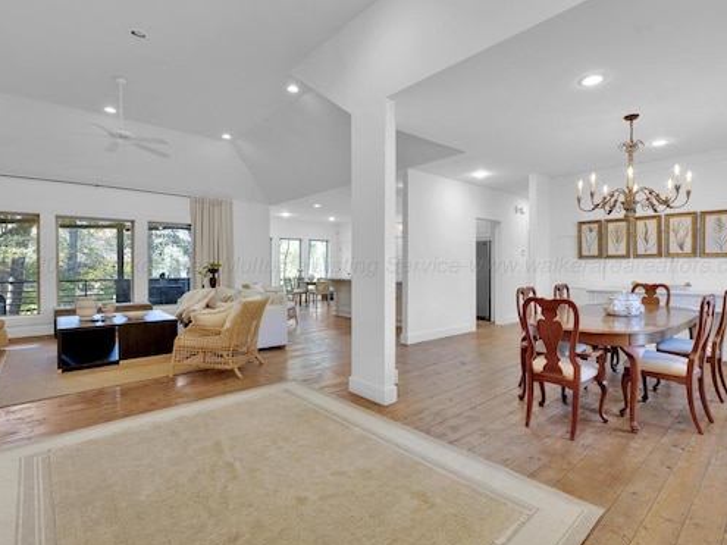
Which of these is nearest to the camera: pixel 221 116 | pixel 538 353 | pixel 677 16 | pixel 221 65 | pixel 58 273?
pixel 677 16

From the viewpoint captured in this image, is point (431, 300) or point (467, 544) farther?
point (431, 300)

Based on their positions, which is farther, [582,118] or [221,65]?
[221,65]

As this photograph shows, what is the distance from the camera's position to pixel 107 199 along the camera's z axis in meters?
7.30

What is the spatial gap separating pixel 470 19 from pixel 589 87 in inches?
47.3

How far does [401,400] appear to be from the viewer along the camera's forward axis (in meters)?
3.25

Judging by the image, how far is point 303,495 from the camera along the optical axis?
193 cm

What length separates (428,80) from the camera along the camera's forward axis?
285 cm

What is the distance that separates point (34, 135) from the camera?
5.76m

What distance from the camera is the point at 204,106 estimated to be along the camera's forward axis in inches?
211

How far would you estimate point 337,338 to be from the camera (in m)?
6.00

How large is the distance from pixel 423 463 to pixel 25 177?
7.77 meters

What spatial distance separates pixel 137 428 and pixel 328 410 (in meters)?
1.35

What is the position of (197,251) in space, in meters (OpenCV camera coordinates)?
(-3.52, -0.45, 8.29)

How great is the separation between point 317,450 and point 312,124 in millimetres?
4528

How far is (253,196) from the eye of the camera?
8700 mm

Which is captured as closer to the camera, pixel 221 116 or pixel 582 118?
pixel 582 118

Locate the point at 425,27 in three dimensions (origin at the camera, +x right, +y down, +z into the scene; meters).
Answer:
(0.48, -1.85, 2.76)

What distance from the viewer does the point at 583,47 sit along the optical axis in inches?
93.0

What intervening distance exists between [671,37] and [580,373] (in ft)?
7.36

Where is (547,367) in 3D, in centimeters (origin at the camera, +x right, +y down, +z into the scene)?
(133, 69, 263)

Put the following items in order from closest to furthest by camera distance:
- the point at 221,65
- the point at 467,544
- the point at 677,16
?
the point at 467,544, the point at 677,16, the point at 221,65

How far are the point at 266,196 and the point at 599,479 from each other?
8172mm
